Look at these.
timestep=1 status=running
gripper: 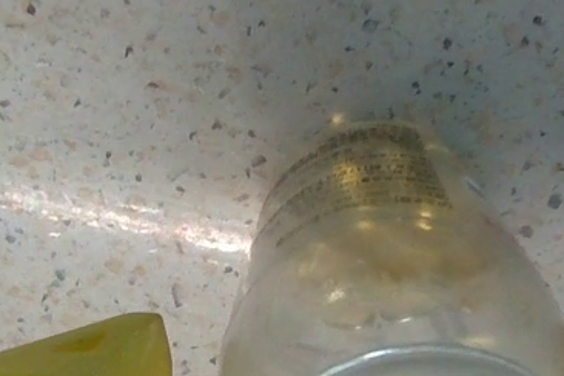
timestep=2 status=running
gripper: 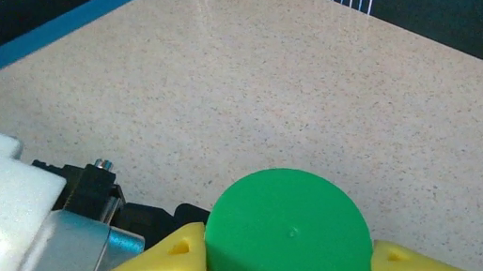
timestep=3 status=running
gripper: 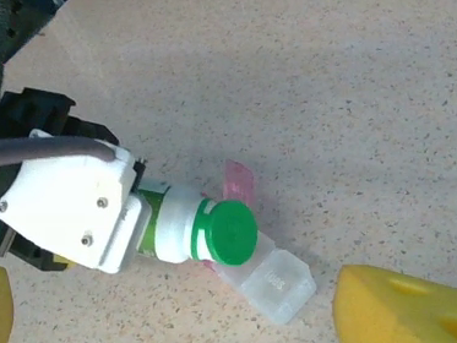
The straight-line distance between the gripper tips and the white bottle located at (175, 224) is 18.6 cm.
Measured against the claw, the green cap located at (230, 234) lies right.
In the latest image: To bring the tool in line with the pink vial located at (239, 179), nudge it right.
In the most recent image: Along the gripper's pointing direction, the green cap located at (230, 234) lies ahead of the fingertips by 14.9 cm.
